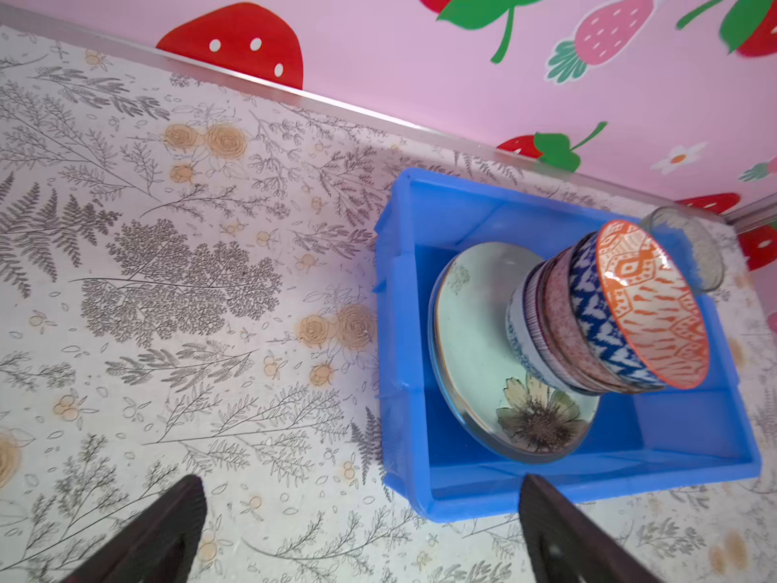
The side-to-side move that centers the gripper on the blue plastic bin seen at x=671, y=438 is 34.8 cm right.
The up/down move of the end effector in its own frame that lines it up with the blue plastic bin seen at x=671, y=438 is 20.0 cm down.
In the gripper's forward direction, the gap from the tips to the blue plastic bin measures 19.9 cm.
